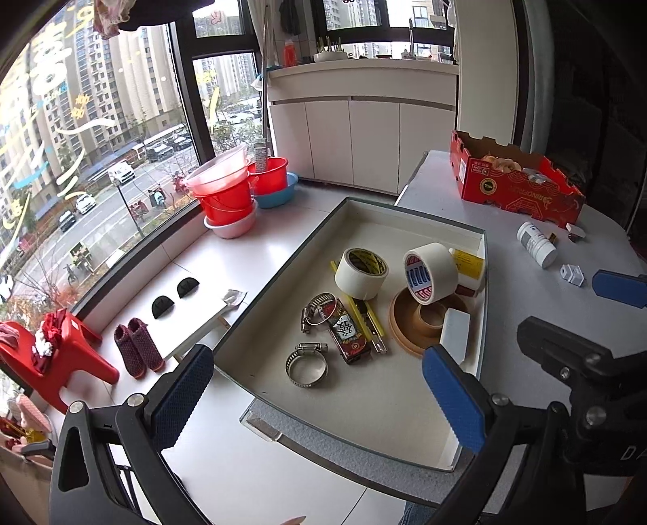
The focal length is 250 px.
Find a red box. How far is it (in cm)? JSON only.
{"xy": [506, 196], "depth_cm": 34.8}
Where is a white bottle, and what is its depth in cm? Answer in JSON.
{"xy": [529, 230], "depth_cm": 26.9}
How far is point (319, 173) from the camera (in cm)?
154.2
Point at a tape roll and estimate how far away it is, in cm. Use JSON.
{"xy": [360, 274], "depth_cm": 22.3}
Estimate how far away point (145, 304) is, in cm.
104.7
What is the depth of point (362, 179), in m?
1.41
